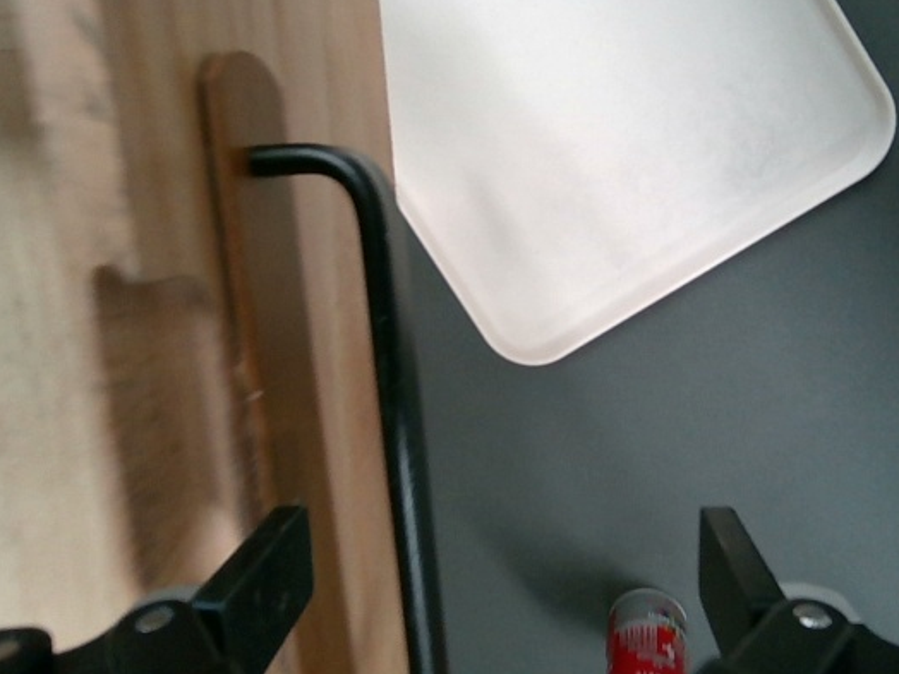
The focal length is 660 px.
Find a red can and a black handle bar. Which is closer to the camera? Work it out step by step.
Red can: pixel (645, 650), depth ≈ 39.5 cm
Black handle bar: pixel (400, 462), depth ≈ 14.8 cm
Depths: 14.8 < 39.5
Answer: black handle bar
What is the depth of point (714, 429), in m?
0.41
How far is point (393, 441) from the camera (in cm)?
14.8
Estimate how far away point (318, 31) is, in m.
0.21
